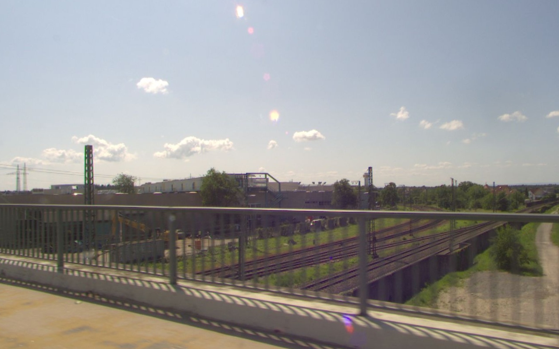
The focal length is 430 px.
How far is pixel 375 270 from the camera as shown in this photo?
5122cm

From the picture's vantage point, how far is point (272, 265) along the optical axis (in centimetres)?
5620

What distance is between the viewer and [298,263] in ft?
187

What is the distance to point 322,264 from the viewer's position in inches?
2233

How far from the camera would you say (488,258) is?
5632 cm

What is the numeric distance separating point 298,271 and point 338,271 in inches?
223

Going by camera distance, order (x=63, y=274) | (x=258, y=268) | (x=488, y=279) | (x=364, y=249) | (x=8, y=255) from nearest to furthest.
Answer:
(x=364, y=249) < (x=63, y=274) < (x=8, y=255) < (x=488, y=279) < (x=258, y=268)

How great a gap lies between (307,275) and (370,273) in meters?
7.79

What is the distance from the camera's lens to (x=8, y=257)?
7.66 metres

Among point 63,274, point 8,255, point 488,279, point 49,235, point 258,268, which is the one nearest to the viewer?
point 63,274

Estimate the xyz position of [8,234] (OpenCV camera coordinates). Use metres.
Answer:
(-4.63, 1.00, 7.64)

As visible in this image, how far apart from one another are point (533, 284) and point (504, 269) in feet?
21.3

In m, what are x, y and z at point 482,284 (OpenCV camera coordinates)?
(20.13, 10.44, 41.04)

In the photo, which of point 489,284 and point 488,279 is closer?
point 489,284

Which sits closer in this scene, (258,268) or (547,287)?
(547,287)

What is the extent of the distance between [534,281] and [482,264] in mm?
10000

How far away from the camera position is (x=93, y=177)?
30901 mm

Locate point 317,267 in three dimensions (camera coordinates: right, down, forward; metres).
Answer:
(4.79, 11.19, 52.97)

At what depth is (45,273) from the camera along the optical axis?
255 inches

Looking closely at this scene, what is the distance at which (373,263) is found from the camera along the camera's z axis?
5568 centimetres

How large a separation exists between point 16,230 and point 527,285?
44.8m

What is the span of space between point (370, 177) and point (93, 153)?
4129cm

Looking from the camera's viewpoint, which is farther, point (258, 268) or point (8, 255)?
point (258, 268)
